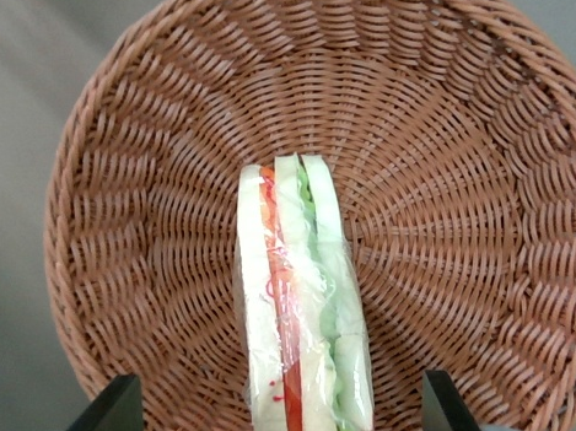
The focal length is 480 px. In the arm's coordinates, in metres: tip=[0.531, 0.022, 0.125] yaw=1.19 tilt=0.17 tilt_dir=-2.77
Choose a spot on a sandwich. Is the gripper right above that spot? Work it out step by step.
Sandwich: at (301, 322)
Where the gripper would land: (292, 332)
Gap right in the image ≈ 0.003 m
Gap up in the image ≈ 0.002 m
Image right, in the arm's axes = (cos(yaw), sin(yaw)) = (cos(1.19), sin(1.19)) = (0.372, 0.928)
Image up, in the arm's axes = (-sin(yaw), cos(yaw)) = (-0.928, 0.372)
Move = gap right × image right + gap up × image up = 0.003 × (0.372, 0.928) + 0.002 × (-0.928, 0.372) = (-0.001, 0.004) m
Goal = tip + move = (0.531, 0.022) + (-0.001, 0.004) = (0.530, 0.026) m
Length of the move = √((-0.001)² + 0.004²) = 0.004 m
Lined up (within 0.02 m)? 0.004 < 0.02, so yes
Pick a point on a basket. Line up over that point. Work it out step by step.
Basket: at (507, 149)
Where the gripper would land: (292, 332)
Gap right in the image ≈ 0.107 m
Gap up in the image ≈ 0.077 m
Image right, in the arm's axes = (cos(yaw), sin(yaw)) = (cos(1.19), sin(1.19)) = (0.372, 0.928)
Image up, in the arm's axes = (-sin(yaw), cos(yaw)) = (-0.928, 0.372)
Move = gap right × image right + gap up × image up = 0.107 × (0.372, 0.928) + 0.077 × (-0.928, 0.372) = (-0.032, 0.128) m
Goal = tip + move = (0.531, 0.022) + (-0.032, 0.128) = (0.499, 0.150) m
Length of the move = √((-0.032)² + 0.128²) = 0.132 m
Lined up to begin with (within 0.02 m)? 0.132 ≥ 0.02, so no
